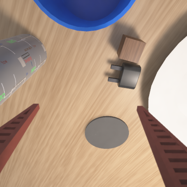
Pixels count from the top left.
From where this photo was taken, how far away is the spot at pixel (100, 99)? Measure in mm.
265 mm
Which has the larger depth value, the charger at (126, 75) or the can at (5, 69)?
the charger
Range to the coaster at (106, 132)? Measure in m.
0.303 m
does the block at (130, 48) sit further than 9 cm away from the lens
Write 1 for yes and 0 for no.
1
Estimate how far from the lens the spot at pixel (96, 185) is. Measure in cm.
42.1 cm
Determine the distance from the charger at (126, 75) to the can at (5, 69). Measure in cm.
15.8 cm
